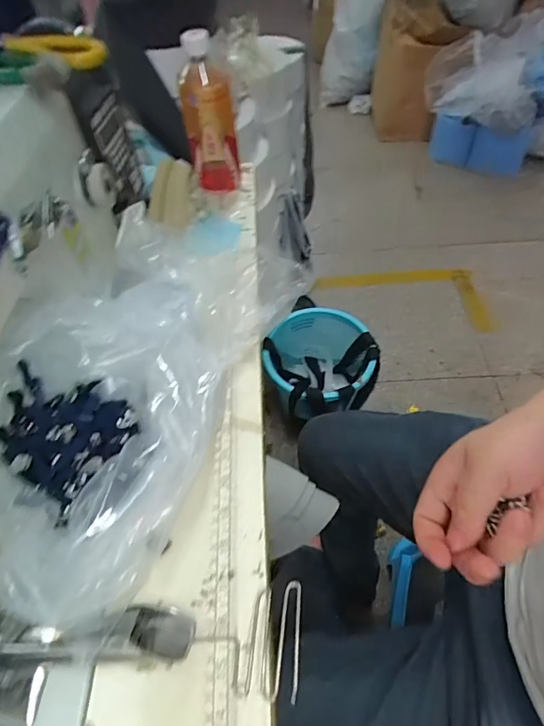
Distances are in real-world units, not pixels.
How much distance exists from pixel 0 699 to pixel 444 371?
118.4 centimetres

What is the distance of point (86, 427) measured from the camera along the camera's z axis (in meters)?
0.323

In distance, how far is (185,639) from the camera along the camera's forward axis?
27.8 cm

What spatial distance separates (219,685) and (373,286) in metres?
1.279

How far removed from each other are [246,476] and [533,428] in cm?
22.4

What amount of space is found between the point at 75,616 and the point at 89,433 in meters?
0.124

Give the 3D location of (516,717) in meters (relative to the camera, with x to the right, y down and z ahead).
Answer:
(0.212, 0.307, 0.361)

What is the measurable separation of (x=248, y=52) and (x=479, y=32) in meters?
1.243

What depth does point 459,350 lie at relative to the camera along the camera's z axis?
1263 millimetres

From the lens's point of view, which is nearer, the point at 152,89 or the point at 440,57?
the point at 152,89

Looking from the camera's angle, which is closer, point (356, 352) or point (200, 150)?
point (200, 150)

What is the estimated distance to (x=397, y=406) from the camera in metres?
1.205

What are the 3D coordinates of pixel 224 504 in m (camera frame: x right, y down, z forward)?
(-0.039, 0.118, 0.349)

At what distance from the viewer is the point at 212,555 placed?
325 millimetres

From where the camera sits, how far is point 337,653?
462 mm

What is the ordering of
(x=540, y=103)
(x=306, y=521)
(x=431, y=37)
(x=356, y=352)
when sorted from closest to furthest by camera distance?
(x=306, y=521), (x=356, y=352), (x=431, y=37), (x=540, y=103)

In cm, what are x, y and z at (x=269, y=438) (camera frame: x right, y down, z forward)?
(-0.8, 20.7, 114.3)

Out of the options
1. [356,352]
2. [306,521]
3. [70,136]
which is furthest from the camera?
[356,352]

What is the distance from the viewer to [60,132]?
0.367 metres

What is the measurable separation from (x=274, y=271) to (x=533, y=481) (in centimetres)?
102.6

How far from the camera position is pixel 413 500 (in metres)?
0.526

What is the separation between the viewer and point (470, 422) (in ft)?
1.823

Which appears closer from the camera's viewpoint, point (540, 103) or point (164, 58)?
point (164, 58)
